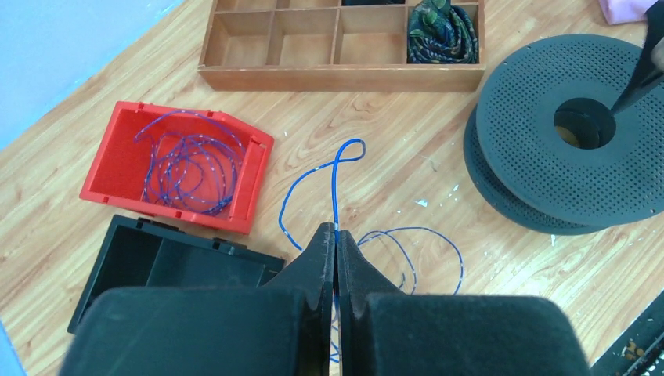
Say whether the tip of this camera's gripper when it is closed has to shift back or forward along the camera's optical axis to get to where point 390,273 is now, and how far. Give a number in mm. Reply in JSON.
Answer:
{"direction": "forward", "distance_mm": 224}

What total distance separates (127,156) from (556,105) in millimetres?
478

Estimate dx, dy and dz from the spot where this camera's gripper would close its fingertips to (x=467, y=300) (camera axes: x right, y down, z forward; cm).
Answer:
(1.4, -0.7, -11.5)

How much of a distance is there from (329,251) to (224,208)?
0.337 metres

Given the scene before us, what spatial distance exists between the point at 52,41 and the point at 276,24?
0.988 feet

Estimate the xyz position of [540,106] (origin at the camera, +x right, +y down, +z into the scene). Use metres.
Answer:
(0.200, -0.083, 0.330)

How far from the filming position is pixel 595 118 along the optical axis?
0.344 m

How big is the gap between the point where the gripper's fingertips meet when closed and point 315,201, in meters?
0.259

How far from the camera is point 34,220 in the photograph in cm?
45.5

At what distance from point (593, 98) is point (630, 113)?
0.034 m

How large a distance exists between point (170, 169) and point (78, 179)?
0.468ft

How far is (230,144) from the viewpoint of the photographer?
0.424 metres

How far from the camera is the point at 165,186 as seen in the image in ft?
1.432

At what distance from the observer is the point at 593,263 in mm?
347

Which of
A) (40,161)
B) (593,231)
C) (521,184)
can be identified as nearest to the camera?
(521,184)

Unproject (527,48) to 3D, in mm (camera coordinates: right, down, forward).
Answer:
(198, -150, 350)

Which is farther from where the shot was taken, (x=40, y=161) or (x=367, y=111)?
(x=40, y=161)

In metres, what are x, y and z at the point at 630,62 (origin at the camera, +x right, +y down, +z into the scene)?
(0.290, -0.128, 0.331)

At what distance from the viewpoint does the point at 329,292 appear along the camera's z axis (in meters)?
0.078

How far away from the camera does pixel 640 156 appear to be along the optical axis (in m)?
0.305

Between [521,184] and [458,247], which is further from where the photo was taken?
[458,247]

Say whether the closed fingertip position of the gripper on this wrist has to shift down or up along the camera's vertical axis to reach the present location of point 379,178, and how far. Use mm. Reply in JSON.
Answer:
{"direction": "up", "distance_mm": 33}

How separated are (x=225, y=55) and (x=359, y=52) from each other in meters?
0.190

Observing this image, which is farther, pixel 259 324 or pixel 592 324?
pixel 592 324

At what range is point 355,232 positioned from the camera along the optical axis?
1.282 feet

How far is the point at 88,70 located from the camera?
1.647ft

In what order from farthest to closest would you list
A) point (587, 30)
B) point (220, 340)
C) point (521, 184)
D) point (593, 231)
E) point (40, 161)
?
point (40, 161), point (587, 30), point (593, 231), point (521, 184), point (220, 340)
